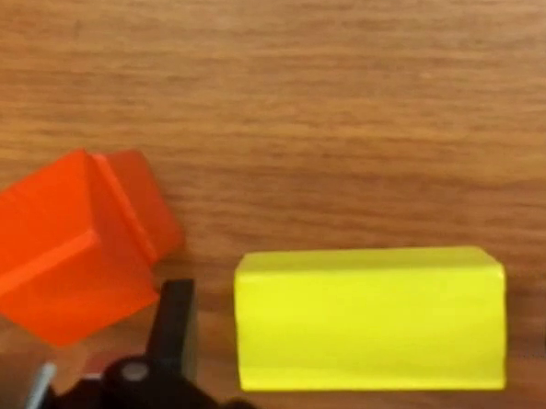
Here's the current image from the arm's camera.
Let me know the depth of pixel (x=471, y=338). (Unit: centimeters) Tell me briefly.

Pixel (x=471, y=338) appears at a camera distance of 15.2 centimeters.

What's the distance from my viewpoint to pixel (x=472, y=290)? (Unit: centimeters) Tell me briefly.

Pixel (x=472, y=290) has a depth from the camera of 15.1 centimeters.

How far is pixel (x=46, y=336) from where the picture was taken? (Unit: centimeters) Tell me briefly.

The camera is separated from pixel (x=46, y=336) by 15.7 centimeters.

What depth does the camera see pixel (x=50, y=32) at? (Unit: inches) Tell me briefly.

The distance between the lens and pixel (x=50, y=32) is 7.4 inches.

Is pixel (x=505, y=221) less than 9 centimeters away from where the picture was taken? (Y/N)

N

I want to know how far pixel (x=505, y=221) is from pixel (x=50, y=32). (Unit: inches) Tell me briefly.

From pixel (x=505, y=221) to pixel (x=50, y=32) it is 5.2 inches.

